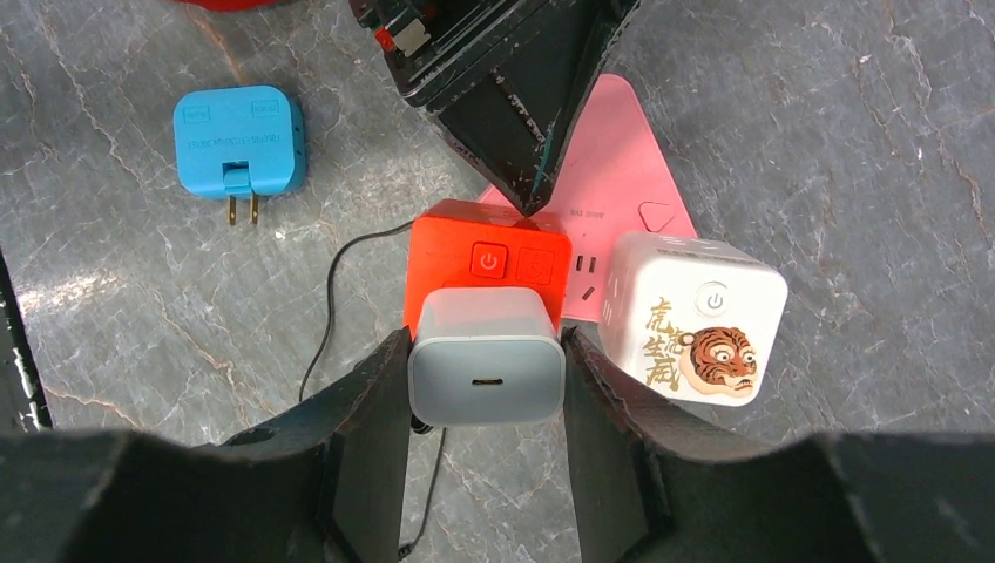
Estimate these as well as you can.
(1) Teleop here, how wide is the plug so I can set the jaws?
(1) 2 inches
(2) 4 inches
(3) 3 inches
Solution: (3)
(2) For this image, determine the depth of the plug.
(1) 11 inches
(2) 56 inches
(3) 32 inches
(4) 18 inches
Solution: (1)
